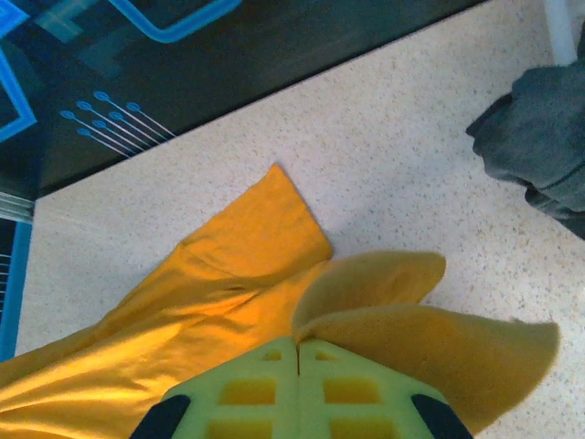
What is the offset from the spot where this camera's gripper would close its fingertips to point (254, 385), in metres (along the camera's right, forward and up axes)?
(-0.009, -0.022, 0.002)

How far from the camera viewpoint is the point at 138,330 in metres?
0.44

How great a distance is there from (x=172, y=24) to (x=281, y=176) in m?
0.22

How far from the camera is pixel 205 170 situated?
54.4 centimetres

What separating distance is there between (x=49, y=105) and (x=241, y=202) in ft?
1.01

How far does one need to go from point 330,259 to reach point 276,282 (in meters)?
0.07

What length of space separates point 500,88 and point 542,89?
194mm

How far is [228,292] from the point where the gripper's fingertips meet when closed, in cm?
37.0

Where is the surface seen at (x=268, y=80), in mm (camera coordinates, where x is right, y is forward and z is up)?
(-36, 505, 201)

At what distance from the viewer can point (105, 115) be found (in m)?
0.54

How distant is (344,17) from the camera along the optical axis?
42.2cm

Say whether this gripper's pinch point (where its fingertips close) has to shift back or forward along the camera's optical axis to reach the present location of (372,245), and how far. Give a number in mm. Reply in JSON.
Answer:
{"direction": "forward", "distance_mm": 309}

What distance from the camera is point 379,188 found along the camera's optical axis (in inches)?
16.36

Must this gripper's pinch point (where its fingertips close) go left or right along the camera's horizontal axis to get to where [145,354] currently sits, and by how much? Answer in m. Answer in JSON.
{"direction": "left", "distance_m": 0.185}

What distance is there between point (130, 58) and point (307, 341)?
476 mm

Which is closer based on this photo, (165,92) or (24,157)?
(165,92)

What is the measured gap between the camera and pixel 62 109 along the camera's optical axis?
0.52 meters

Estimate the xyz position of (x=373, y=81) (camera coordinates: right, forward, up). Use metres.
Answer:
(0.102, 0.456, 0.181)

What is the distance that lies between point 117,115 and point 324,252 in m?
0.38

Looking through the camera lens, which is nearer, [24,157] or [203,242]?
[203,242]

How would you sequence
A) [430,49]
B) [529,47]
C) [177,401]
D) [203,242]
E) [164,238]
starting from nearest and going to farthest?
[177,401] < [529,47] < [430,49] < [203,242] < [164,238]

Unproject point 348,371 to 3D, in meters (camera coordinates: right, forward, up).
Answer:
(0.011, 0.072, -0.030)

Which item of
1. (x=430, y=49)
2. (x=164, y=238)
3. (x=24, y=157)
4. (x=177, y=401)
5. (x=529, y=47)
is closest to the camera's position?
(x=177, y=401)

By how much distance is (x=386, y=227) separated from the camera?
40.1cm

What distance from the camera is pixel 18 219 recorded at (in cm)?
75.4

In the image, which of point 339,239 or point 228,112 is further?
point 228,112

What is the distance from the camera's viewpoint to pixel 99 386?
0.41 meters
